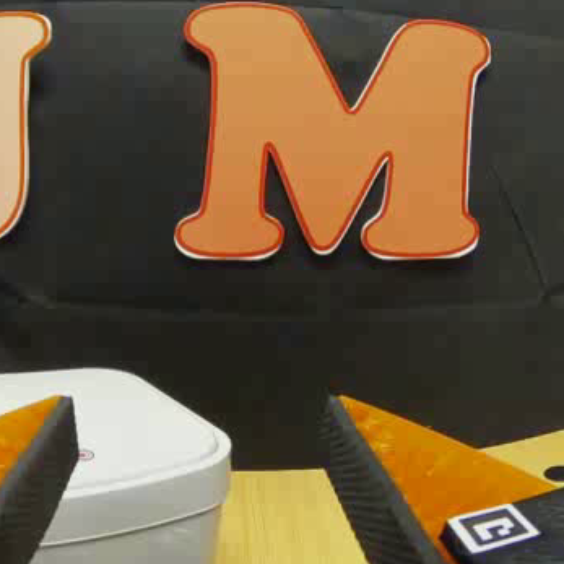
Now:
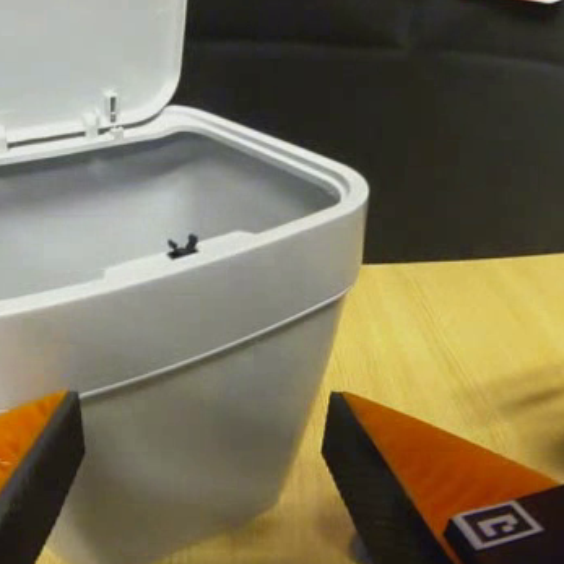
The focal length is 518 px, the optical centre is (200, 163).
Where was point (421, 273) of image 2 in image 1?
hidden
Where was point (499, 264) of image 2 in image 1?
hidden
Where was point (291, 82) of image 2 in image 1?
[226, 340]
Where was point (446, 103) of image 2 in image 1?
[363, 350]
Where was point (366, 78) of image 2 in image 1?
[290, 336]
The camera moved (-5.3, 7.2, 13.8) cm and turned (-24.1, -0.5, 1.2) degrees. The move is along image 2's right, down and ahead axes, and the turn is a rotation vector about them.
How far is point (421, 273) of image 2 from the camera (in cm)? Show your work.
In image 1: hidden, so can't triangulate
Depth by eye ≈ 63.5 cm
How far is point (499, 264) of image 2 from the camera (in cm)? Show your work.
In image 1: hidden, so can't triangulate
Depth by eye ≈ 64.1 cm
